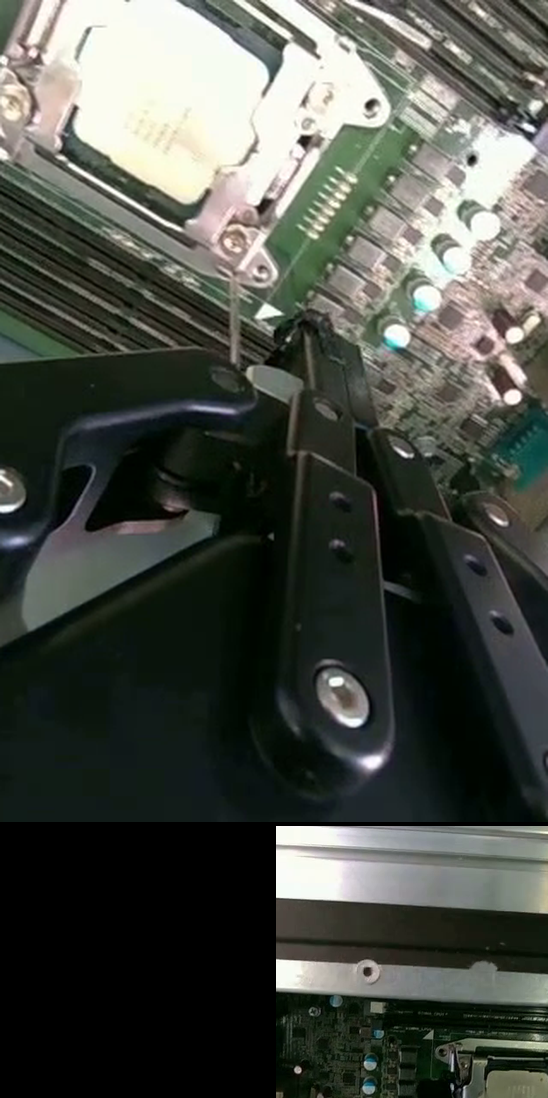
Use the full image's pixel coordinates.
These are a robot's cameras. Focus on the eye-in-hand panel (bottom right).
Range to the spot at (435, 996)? ~7.0 cm
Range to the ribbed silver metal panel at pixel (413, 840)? ~23.4 cm
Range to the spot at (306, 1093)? ~22.2 cm
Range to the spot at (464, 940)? ~6.8 cm
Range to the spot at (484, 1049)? ~22.1 cm
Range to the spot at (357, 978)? ~6.9 cm
